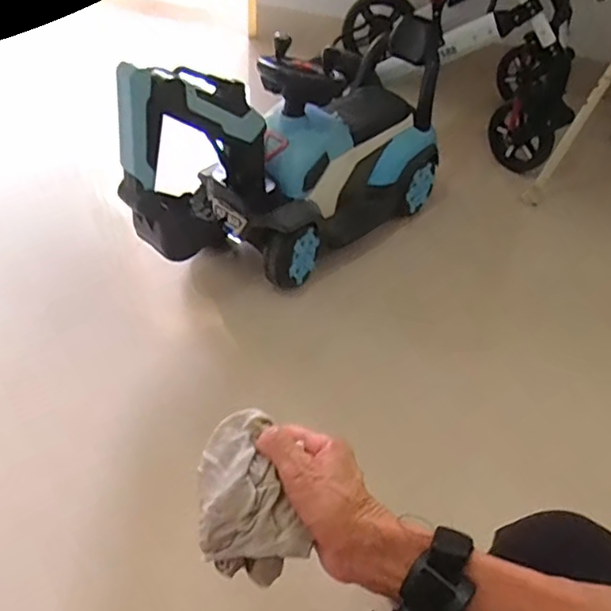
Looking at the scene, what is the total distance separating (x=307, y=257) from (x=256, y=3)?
1545 millimetres

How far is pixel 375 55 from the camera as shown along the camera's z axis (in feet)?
4.929

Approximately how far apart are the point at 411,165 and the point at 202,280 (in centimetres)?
57.6

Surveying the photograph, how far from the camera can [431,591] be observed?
330mm

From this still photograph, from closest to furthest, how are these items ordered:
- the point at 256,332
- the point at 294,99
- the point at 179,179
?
the point at 294,99, the point at 179,179, the point at 256,332

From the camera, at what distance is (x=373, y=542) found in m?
0.349

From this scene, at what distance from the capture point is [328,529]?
0.361m

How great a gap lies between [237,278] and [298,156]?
35.2cm

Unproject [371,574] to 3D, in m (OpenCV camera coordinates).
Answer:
(0.041, 0.165, 0.354)

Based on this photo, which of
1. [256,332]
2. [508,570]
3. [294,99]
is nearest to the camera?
[508,570]

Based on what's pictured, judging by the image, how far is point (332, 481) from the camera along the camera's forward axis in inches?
14.70

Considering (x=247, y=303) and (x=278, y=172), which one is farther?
(x=247, y=303)

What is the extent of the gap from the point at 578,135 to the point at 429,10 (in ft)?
1.759

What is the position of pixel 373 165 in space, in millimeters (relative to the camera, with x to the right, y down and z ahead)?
(159, -328, 1355)

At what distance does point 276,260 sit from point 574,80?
1.297 metres

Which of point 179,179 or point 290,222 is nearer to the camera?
point 290,222

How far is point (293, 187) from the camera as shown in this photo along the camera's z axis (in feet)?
3.990

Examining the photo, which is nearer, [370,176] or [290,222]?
[290,222]

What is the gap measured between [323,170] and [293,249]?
0.616 ft

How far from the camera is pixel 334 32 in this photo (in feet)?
7.120

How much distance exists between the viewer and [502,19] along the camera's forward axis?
148.8cm

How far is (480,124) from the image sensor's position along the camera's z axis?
2065mm

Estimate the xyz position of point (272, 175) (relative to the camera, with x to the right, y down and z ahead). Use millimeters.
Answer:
(-68, -269, 1193)
